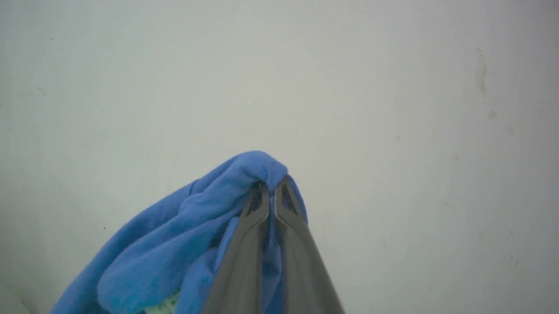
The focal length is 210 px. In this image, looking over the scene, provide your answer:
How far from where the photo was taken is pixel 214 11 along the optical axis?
16.13 inches

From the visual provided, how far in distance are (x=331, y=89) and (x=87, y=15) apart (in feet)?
1.793

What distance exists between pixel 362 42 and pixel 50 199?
0.792 meters

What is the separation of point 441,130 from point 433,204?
0.495 feet

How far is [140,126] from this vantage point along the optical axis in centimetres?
46.0

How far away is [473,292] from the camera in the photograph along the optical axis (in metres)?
0.455

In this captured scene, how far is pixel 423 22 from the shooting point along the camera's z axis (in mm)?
366

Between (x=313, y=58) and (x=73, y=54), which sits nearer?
(x=313, y=58)

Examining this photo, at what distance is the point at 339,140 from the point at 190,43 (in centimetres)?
35.8

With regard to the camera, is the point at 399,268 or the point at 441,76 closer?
the point at 441,76

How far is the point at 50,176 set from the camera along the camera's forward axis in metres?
0.494

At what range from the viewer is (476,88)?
389mm

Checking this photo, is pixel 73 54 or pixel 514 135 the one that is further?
pixel 73 54

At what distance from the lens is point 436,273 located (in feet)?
1.490

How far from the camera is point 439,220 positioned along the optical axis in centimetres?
43.7

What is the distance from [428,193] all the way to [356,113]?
0.223 metres

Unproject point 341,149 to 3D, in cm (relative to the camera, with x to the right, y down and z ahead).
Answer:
(12.6, -3.2, 43.3)

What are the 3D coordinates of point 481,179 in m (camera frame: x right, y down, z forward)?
(0.411, 0.028, 0.419)

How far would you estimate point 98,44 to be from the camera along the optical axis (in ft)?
1.457

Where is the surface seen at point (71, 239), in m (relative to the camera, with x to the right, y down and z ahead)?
(-0.521, 0.186, 0.514)

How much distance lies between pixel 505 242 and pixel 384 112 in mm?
388
